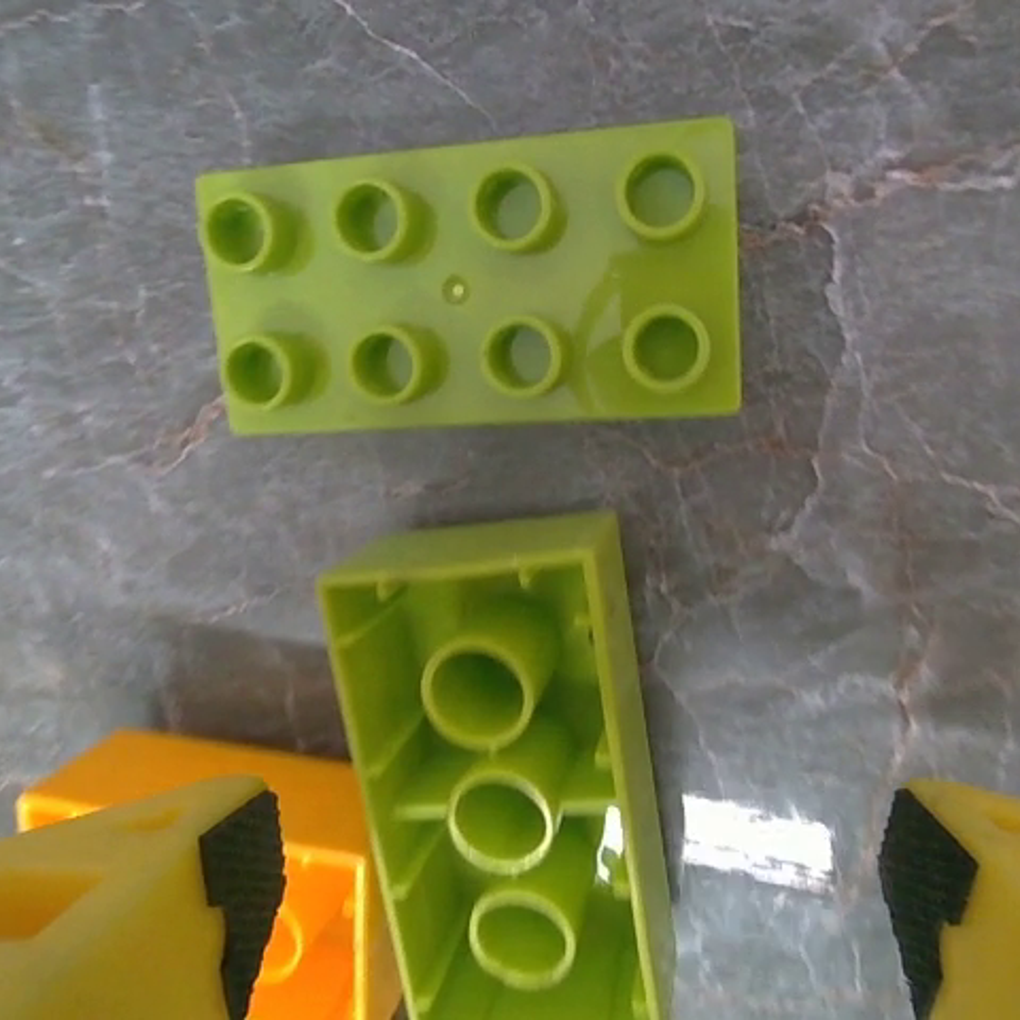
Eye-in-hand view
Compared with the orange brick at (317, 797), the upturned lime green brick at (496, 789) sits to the right in the photo.
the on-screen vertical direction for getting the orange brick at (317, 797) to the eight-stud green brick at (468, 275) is up
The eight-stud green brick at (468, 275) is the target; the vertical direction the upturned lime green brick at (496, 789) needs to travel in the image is up.
